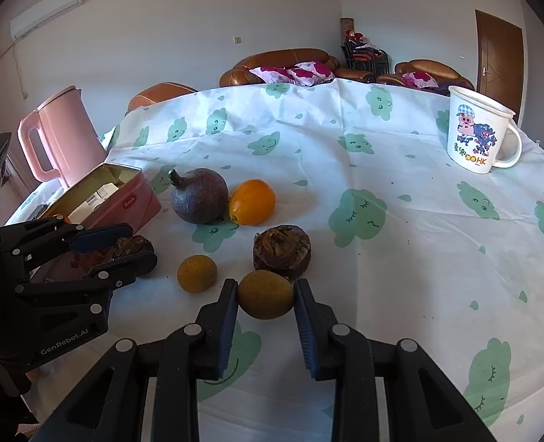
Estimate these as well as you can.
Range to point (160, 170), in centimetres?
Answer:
28.7 cm
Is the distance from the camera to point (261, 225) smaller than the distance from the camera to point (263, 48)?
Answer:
Yep
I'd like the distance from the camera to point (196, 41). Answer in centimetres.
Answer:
191.9 cm
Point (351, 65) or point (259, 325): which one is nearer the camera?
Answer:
Point (259, 325)
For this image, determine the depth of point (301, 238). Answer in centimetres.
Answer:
14.5 cm
